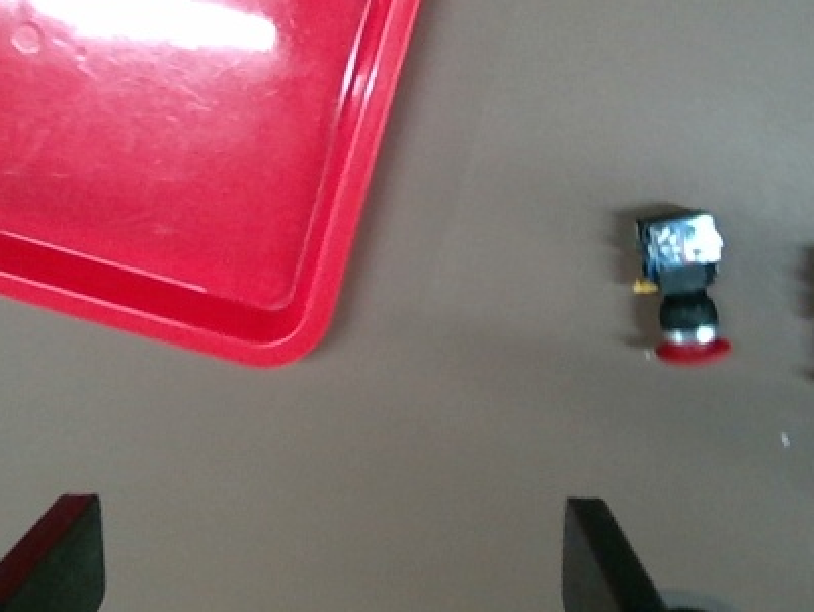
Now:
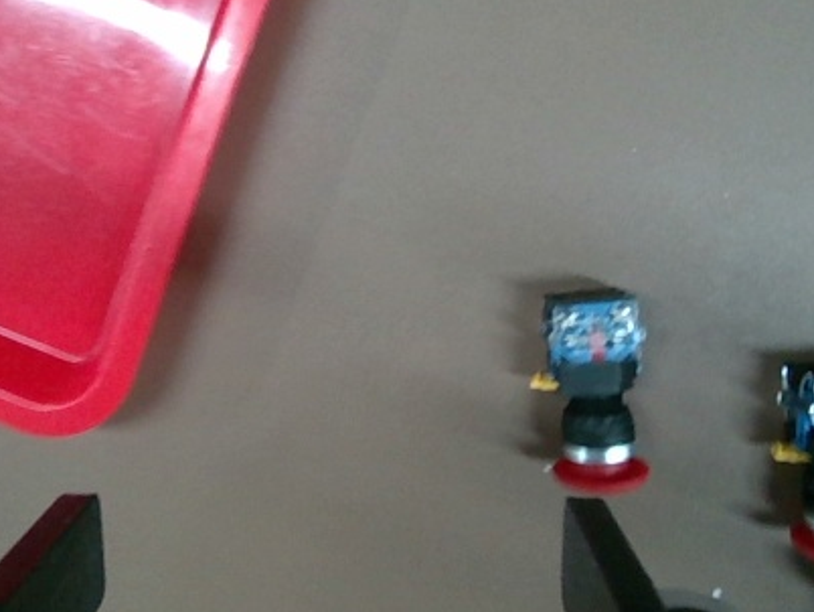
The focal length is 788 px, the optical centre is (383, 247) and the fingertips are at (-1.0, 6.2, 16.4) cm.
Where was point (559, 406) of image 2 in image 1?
[657, 303]
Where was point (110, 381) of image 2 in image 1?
[312, 322]
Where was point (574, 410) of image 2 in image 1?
[669, 305]
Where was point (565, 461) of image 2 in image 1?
[666, 344]
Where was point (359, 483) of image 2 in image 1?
[503, 381]
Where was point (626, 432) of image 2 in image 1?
[711, 317]
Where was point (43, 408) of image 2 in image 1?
[260, 346]
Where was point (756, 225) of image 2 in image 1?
[796, 150]
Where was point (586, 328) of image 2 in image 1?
[676, 240]
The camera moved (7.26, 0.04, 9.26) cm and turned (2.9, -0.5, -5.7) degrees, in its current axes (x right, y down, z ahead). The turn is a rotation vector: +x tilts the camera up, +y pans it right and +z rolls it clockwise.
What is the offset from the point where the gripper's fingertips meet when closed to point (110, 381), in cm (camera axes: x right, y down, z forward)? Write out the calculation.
In image 1: (312, 322)
Lens distortion: small
Without the rotation = (312, 322) rotated by (-2.9, 0.5, 5.7) degrees = (309, 355)
Shift in x = 309 − 110 = 199 px
Pixels from centre = 309 − 383 = -74 px
Depth = (focal length × move right − pixels from centre × move ahead) ÷ shift = (788 × 7.26 − (-74) × 9.26) ÷ 199 = (5720.88 − (-685.24)) ÷ 199 = 6406.12 ÷ 199 = 32.2 cm
Right of the camera = (x − centre x) × depth ÷ focal length = (110 − 383) × 32.2 ÷ 788 = -11.2 cm
Down from the camera = (y − centre y) × depth ÷ focal length = (381 − 247) × 32.2 ÷ 788 = 5.5 cm
Offset = (right, down, depth) − fingertips = (-11.2, 5.5, 32.2) − (-1.0, 6.2, 16.4) = (-10.2, -0.7, 15.8) cm
Would closing now pinch that exact spot? no
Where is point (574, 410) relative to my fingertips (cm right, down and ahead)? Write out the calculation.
In image 1: (669, 305)
Lens distortion: small
Without the rotation = (669, 305) rotated by (-2.9, 0.5, 5.7) degrees = (669, 374)
Shift in x = 669 − 574 = 95 px
Pixels from centre = 669 − 383 = 286 px
Depth = (focal length × move right − pixels from centre × move ahead) ÷ shift = (788 × 7.26 − 286 × 9.26) ÷ 95 = (5720.88 − 2648.36) ÷ 95 = 3072.52 ÷ 95 = 32.3 cm
Right of the camera = (x − centre x) × depth ÷ focal length = (574 − 383) × 32.3 ÷ 788 = 7.8 cm
Down from the camera = (y − centre y) × depth ÷ focal length = (410 − 247) × 32.3 ÷ 788 = 6.7 cm
Offset = (right, down, depth) − fingertips = (7.8, 6.7, 32.3) − (-1.0, 6.2, 16.4) = (8.8, 0.5, 15.9) cm
Would closing now pinch that exact spot? no
